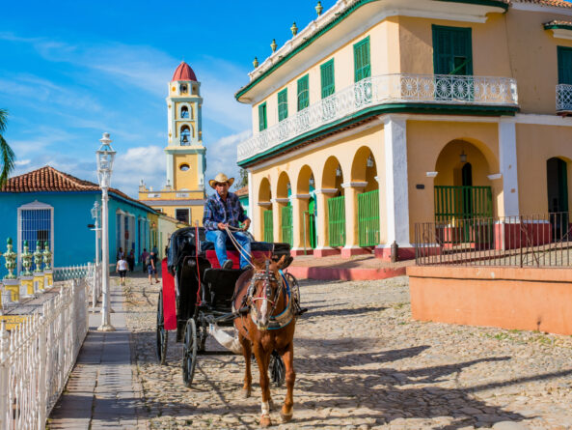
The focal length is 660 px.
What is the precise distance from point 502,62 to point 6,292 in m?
15.3

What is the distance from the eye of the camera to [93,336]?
11.0 meters

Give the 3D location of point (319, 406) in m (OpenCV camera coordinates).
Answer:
(0.31, 1.76, 6.08)

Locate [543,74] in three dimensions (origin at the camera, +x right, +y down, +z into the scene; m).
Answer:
(7.86, -4.28, 20.38)

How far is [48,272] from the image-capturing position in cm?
2261

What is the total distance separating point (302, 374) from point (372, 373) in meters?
0.81

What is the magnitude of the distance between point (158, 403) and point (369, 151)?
1536 centimetres

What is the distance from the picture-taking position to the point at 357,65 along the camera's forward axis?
67.0 feet

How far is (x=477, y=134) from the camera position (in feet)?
63.3

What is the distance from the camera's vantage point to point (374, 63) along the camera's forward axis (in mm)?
19451

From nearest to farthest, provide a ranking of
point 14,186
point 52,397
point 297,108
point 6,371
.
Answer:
point 6,371
point 52,397
point 297,108
point 14,186

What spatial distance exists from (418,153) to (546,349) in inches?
449

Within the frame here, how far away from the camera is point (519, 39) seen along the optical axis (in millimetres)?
20190

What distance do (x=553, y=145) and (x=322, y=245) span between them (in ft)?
26.1

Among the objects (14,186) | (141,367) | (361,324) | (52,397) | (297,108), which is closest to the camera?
(52,397)

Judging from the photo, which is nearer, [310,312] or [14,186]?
[310,312]

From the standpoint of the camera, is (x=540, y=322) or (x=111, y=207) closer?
(x=540, y=322)

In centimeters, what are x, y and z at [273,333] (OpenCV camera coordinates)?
(-11, 100, 553)

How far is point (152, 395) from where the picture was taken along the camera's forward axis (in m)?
6.60

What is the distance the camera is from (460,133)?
1916cm

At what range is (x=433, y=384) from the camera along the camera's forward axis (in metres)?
6.93

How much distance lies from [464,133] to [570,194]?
4.39 metres

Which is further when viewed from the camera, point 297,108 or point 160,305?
point 297,108
